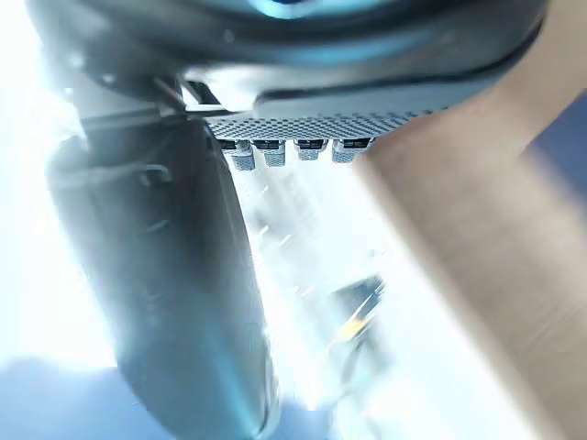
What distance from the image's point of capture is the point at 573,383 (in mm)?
456

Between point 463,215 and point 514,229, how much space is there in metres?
0.088

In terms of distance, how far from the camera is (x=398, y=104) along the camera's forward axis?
0.200 feet

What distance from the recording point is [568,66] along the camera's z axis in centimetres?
39.4

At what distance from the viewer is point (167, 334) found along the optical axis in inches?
2.34

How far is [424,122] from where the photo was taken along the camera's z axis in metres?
0.605

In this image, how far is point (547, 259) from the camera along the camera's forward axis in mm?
499

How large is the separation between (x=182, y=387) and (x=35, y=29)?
74 millimetres

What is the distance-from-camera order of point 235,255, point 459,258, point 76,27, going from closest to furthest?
point 76,27, point 235,255, point 459,258

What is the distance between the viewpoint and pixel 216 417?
72mm

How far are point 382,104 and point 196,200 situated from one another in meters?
0.045

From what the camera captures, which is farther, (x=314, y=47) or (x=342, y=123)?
(x=342, y=123)

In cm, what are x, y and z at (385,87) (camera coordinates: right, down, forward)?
(1.7, -2.6, 5.4)

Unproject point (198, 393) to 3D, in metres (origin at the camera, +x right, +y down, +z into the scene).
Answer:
(-0.024, 0.042, 0.067)

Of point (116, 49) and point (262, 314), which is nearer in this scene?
point (116, 49)

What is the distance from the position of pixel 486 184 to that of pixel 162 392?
64.3cm

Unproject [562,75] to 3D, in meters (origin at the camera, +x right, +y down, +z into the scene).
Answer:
(0.401, -0.223, 0.411)

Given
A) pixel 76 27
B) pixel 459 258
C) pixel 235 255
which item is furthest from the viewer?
pixel 459 258

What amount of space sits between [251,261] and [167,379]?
0.033 m

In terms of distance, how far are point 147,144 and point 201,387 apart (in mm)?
57

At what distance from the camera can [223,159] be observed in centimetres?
6.5

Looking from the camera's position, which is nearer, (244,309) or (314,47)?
(314,47)

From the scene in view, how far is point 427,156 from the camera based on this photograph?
59.1 cm
